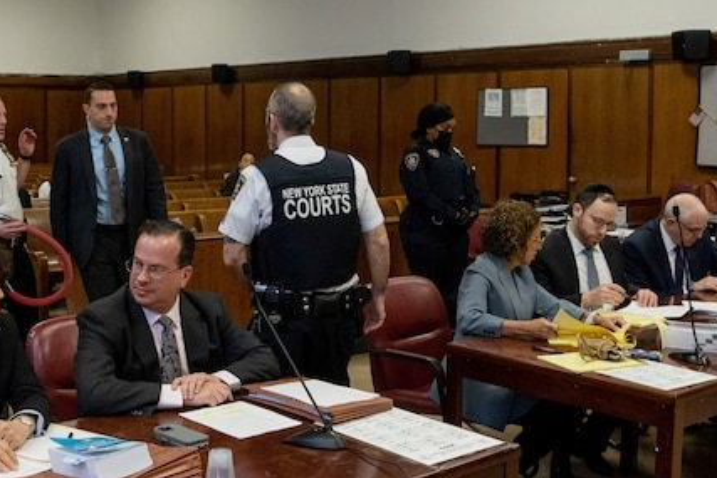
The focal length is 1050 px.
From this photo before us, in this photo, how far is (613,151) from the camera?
8777 mm

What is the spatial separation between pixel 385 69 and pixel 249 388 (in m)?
7.89

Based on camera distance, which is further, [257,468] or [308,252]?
[308,252]

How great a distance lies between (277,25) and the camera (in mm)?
11516

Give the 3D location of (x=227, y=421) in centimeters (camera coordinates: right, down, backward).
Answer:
(-32, 45, -257)

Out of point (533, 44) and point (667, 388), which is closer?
point (667, 388)

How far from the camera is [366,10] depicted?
10.6m

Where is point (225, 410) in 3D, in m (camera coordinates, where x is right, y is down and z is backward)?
(-0.34, 0.44, -2.68)

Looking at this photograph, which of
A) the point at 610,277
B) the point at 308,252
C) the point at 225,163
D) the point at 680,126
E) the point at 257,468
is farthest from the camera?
the point at 225,163

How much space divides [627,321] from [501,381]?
2.11 ft

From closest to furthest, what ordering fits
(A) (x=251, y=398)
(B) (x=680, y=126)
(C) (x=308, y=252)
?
1. (A) (x=251, y=398)
2. (C) (x=308, y=252)
3. (B) (x=680, y=126)

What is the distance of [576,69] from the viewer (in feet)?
29.3

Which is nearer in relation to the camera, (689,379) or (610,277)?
(689,379)

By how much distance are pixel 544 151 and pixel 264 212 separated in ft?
19.6

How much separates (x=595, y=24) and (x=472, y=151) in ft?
5.50

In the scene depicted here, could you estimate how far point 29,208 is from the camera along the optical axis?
24.1 feet

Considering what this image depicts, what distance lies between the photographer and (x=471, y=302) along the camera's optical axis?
378cm

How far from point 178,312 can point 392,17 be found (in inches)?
305

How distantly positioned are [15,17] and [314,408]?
12.2m

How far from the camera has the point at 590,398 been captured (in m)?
3.21

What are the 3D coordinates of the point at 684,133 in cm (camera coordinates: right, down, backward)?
(248, -82, -831)

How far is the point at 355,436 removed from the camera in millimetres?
2472

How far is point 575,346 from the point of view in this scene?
3546 millimetres
